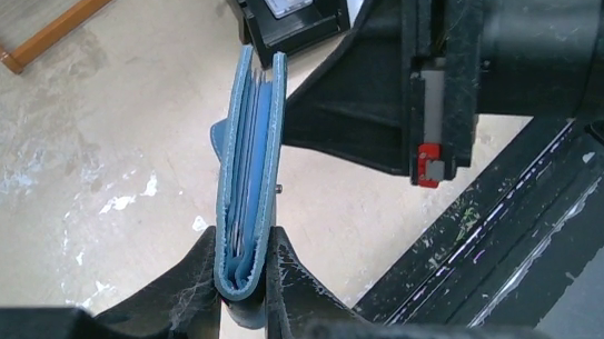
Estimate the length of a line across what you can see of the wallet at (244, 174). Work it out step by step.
True span ≈ 1.5 cm
Edges: (219, 172), (276, 177)
Span in the image = √((276 - 219)² + (177 - 172)²) = 57 px
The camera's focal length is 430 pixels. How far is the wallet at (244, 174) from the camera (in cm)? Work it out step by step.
Depth = focal length × true span / span in the image = 430 × 1.5 / 57 = 11.3 cm
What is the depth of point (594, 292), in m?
0.47
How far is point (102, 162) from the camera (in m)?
0.50
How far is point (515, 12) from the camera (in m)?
0.14
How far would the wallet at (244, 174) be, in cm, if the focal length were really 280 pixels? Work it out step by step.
Depth = focal length × true span / span in the image = 280 × 1.5 / 57 = 7.4 cm
